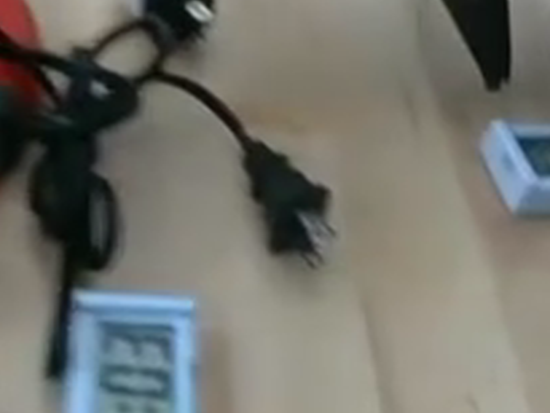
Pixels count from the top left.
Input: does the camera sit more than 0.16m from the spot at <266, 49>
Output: Yep.
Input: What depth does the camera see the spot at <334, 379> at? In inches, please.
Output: 9.9in.
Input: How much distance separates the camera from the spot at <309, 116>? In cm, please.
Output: 33.4cm.
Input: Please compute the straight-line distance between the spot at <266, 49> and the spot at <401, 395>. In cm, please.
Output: 16.2cm.
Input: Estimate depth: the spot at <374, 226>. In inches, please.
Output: 11.8in.
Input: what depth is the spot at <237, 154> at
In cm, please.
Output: 31.2cm.
